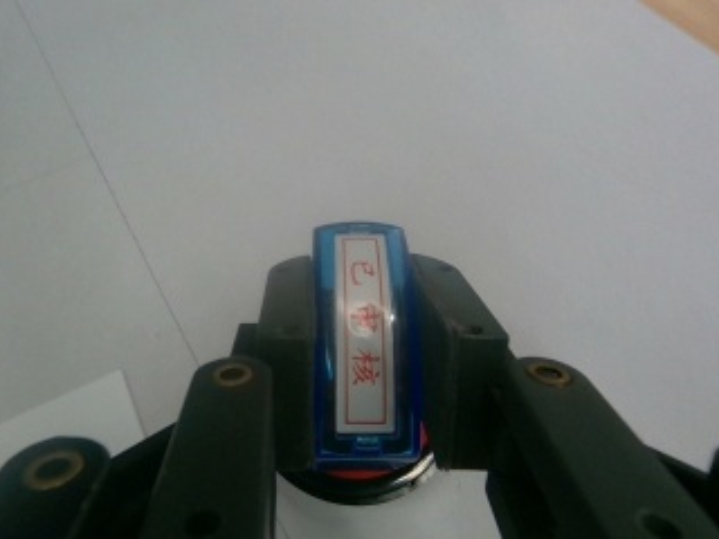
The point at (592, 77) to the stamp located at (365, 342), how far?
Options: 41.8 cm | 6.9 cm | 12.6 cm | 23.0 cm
23.0 cm
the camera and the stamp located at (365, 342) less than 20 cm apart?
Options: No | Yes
Yes
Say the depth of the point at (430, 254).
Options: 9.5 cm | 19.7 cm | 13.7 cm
19.7 cm
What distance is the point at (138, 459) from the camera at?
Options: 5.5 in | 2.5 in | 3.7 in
2.5 in
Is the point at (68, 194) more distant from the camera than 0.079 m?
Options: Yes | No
Yes
